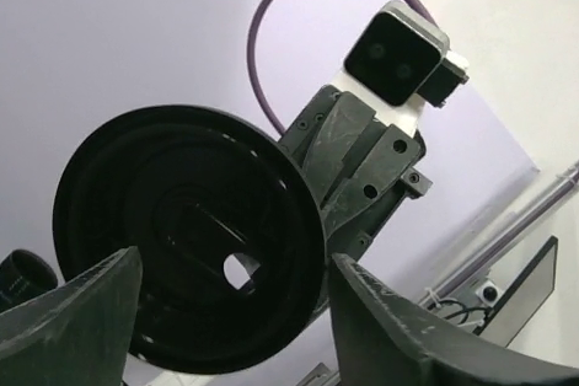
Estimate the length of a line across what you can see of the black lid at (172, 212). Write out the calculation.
Actual size ≈ 8.8 cm
Endpoints: (98, 128), (287, 343)
Size in pixels = √((287 − 98)² + (343 − 128)²) = 286 px
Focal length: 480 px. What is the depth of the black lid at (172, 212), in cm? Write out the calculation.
Depth = focal length × actual size / size in pixels = 480 × 8.8 / 286 = 14.8 cm
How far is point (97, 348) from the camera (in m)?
0.11
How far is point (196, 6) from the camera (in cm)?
82.6
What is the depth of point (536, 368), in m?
0.06
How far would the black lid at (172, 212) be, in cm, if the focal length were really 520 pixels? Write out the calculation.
Depth = focal length × actual size / size in pixels = 520 × 8.8 / 286 = 16.0 cm
